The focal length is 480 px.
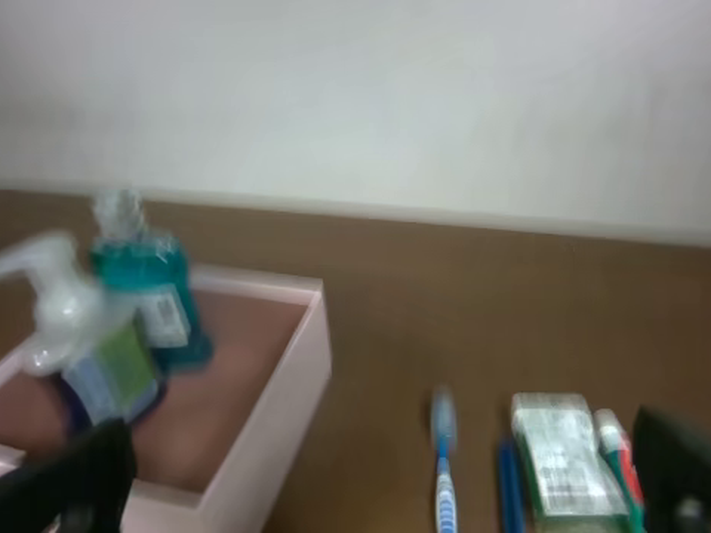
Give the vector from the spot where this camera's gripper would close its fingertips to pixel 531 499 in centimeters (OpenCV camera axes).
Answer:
(11.7, 12.3, 22.5)

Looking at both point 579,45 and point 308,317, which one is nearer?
point 308,317

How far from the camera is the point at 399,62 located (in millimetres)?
568

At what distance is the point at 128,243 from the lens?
367 mm

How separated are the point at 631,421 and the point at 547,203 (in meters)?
0.32

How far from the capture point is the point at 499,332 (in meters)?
0.46

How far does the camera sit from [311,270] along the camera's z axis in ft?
1.87

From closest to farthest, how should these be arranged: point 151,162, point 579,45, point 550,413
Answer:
point 550,413 → point 579,45 → point 151,162

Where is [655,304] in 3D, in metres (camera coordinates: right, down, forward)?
(0.309, 0.039, 0.486)

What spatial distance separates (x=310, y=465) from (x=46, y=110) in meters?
0.71

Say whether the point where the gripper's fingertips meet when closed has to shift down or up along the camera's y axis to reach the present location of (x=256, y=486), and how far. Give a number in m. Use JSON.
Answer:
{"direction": "down", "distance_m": 0.103}

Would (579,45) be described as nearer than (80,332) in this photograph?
No

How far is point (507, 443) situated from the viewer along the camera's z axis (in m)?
0.35

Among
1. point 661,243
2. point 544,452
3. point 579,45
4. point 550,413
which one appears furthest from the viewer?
point 661,243

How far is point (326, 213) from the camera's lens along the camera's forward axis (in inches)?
27.24

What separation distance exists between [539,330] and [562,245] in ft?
0.57

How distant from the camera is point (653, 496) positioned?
82 millimetres

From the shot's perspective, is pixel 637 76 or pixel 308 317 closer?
pixel 308 317

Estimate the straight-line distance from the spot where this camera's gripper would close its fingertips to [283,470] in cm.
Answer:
27.6

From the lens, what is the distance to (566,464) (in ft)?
1.01

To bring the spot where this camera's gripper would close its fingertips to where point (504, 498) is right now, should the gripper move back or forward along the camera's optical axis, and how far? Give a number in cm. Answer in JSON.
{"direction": "forward", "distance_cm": 22.4}

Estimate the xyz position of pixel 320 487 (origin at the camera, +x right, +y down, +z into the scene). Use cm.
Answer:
(-2.4, 15.7, 34.0)

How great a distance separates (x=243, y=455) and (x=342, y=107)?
46.5 centimetres

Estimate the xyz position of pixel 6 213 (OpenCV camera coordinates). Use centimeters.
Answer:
(-53.9, -8.1, 74.7)

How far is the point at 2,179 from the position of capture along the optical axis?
0.86m

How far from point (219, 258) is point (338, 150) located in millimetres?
213

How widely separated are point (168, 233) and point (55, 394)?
0.35 metres
